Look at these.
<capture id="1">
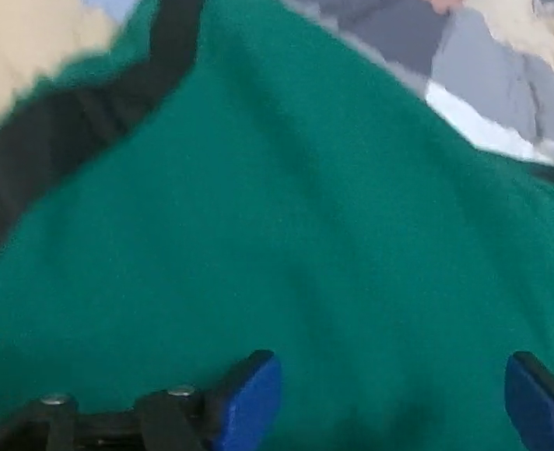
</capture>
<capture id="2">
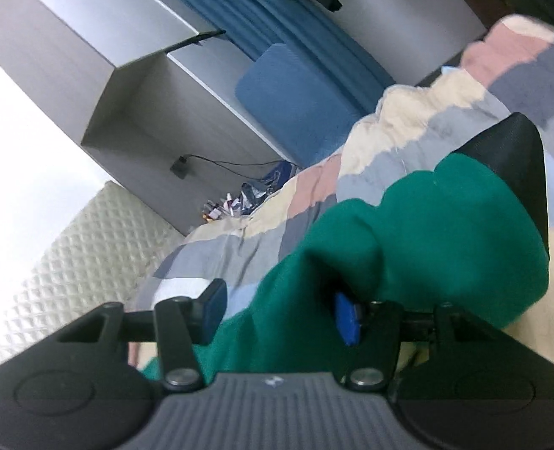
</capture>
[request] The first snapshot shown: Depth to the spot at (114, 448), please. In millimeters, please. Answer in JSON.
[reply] {"value_mm": 94}
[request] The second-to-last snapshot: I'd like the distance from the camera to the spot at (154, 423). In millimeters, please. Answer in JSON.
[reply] {"value_mm": 91}
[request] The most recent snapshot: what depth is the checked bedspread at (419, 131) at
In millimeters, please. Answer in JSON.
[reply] {"value_mm": 529}
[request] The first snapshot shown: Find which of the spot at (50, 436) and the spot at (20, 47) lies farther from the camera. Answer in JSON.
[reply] {"value": "spot at (20, 47)"}
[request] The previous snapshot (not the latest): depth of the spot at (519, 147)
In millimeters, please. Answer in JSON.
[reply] {"value_mm": 515}
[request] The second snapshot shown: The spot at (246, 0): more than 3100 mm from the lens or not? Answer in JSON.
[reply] {"value": false}
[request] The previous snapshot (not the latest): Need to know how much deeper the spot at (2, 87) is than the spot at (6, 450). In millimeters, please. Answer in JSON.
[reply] {"value_mm": 251}
